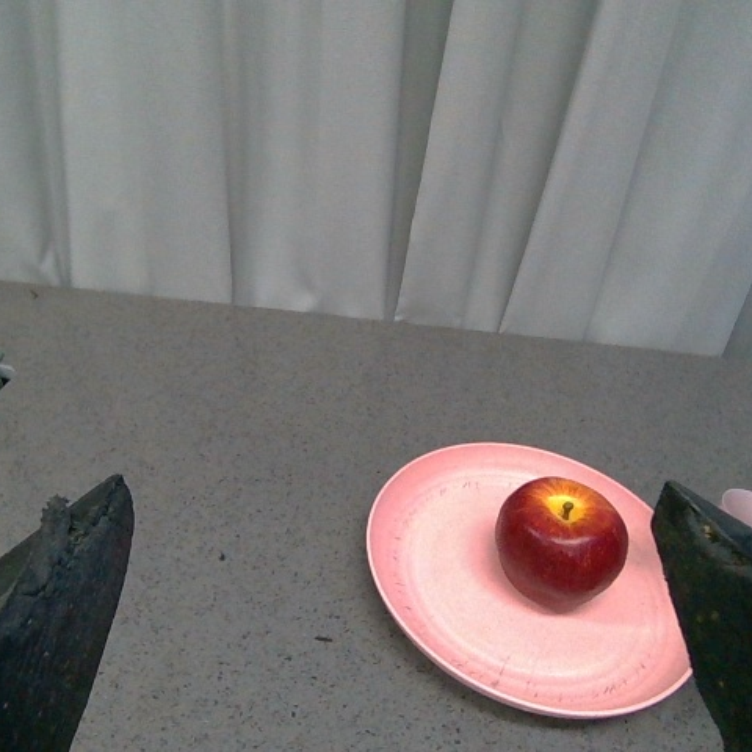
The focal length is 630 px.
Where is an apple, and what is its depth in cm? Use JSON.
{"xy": [561, 539], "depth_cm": 38.3}
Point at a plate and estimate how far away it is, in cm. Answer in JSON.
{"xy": [603, 658], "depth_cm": 39.0}
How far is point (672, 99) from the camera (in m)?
0.60
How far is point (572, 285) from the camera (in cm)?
70.4
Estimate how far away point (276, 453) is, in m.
0.55
